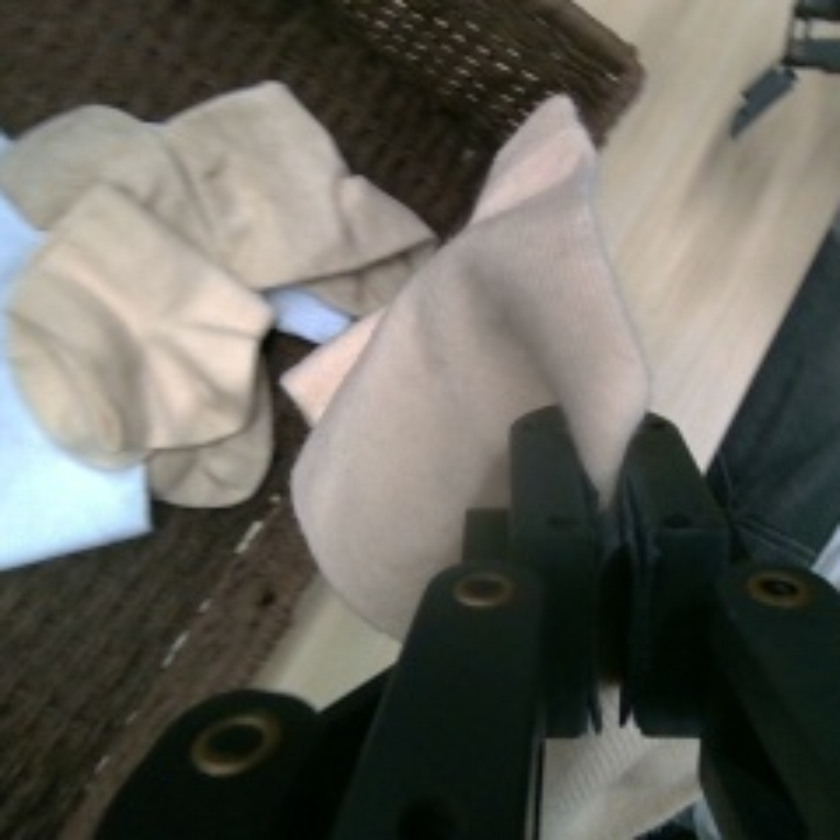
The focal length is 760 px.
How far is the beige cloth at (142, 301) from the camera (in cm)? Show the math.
Real span: about 16.3 cm
Edges: (48, 429), (293, 101)
Span in pixels = sqrt((293 - 48)^2 + (429 - 101)^2) = 409 px
Distance from the camera = focal length * real span / span in pixels = 760 * 16.3 / 409 = 30.3 cm
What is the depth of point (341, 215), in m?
0.323
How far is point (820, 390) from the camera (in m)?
0.524
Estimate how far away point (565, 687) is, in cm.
8.2
